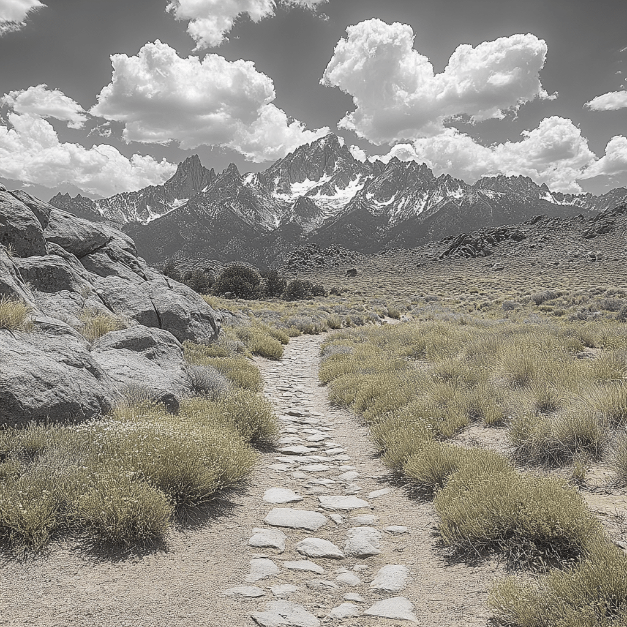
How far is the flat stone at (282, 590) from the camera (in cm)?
322.1
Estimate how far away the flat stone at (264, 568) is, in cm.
349.0
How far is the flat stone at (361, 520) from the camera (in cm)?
441.8
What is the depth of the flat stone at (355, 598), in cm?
318.0
